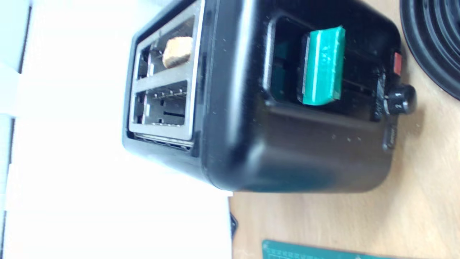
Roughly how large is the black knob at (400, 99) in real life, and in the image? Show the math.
True size: about 3.0 cm
Edge pixels: (385, 99), (415, 99)
Size in the image = 415 - 385 = 30 px
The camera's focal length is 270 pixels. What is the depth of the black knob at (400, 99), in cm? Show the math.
Distance = focal length * true size / size in the image = 270 * 3.0 / 30 = 27.0 cm
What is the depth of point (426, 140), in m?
0.31
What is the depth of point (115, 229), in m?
0.41
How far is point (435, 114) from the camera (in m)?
0.30
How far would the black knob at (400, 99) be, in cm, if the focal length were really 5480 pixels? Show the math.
Distance = focal length * true size / size in the image = 5480 * 3.0 / 30 = 548.0 cm
